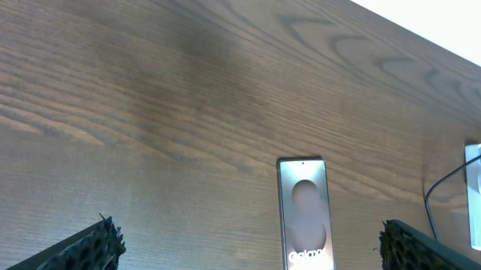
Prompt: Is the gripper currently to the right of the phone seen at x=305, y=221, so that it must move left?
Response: No

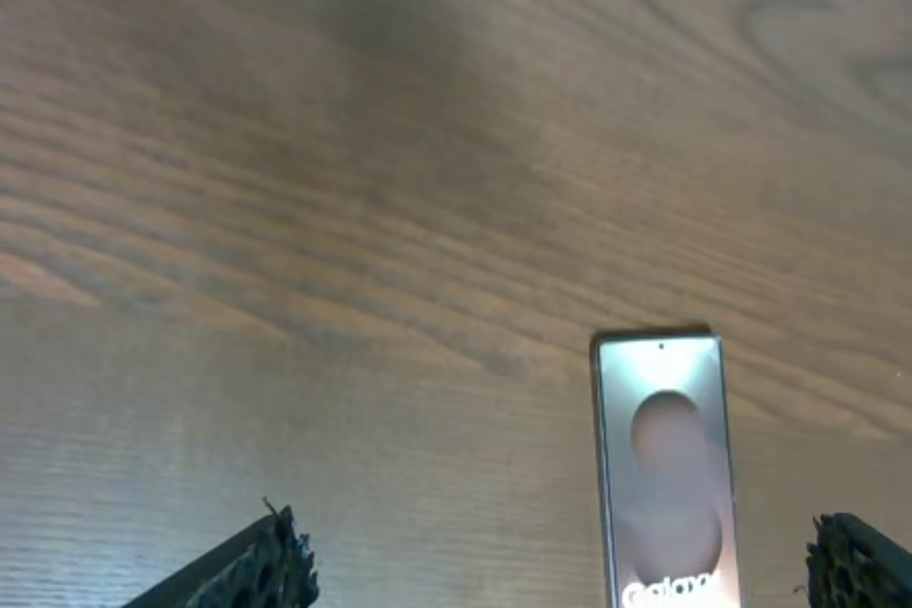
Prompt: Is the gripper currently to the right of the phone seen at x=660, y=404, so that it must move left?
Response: No

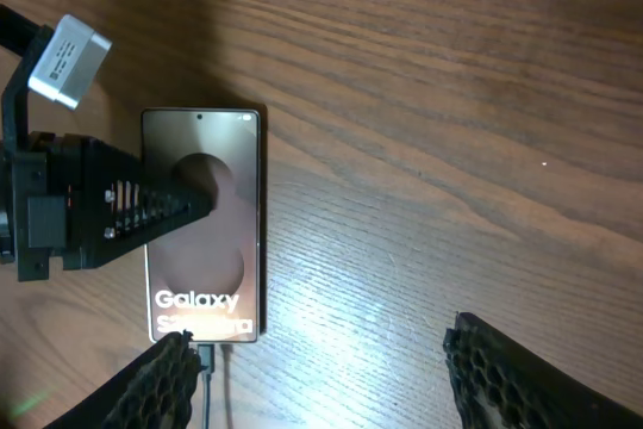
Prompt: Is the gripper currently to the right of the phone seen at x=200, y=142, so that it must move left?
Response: Yes

